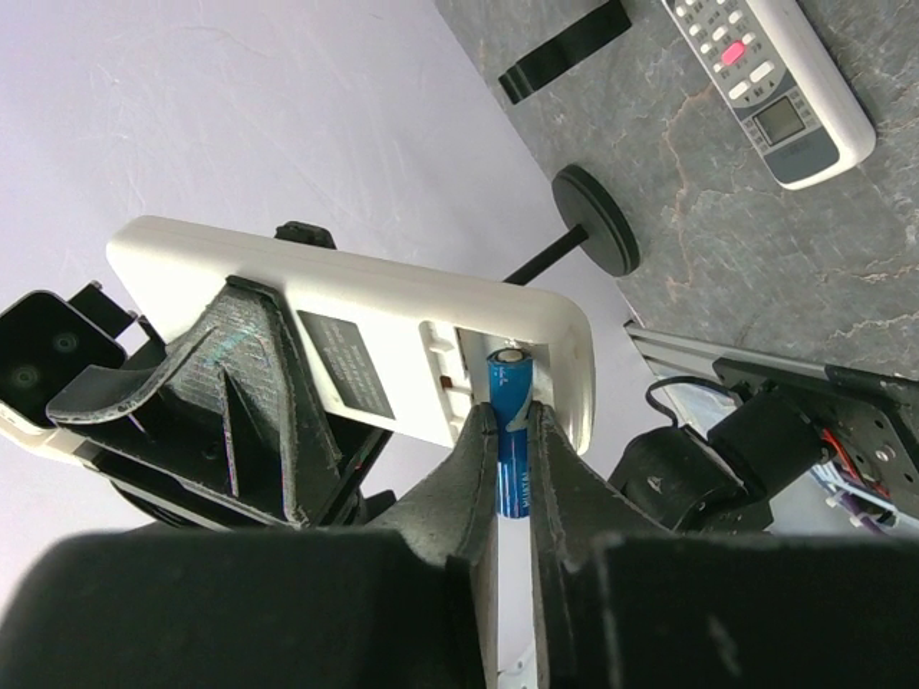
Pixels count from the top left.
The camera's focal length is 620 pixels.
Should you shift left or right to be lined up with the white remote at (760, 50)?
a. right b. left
a.
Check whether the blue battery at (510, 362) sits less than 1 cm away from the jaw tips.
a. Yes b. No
b.
